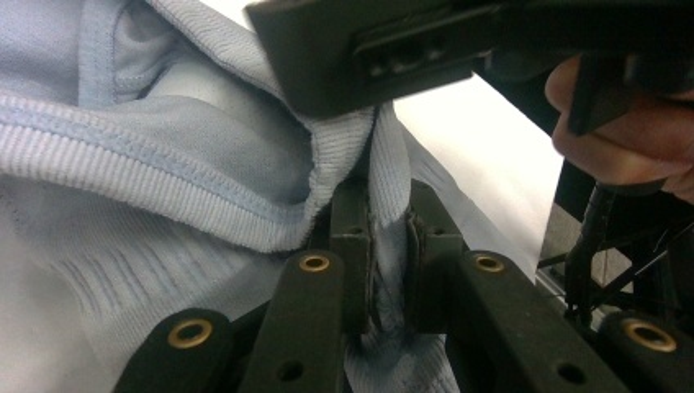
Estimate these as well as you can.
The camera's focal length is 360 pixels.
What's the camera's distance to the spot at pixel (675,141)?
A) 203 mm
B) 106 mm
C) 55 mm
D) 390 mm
B) 106 mm
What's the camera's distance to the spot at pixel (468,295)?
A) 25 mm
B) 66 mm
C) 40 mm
B) 66 mm
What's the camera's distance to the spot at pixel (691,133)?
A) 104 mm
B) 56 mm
A) 104 mm
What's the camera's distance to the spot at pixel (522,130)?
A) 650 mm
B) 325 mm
B) 325 mm
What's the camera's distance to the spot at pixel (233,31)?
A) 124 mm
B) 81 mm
A) 124 mm
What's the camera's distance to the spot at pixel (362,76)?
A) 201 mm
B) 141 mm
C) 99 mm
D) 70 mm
D) 70 mm
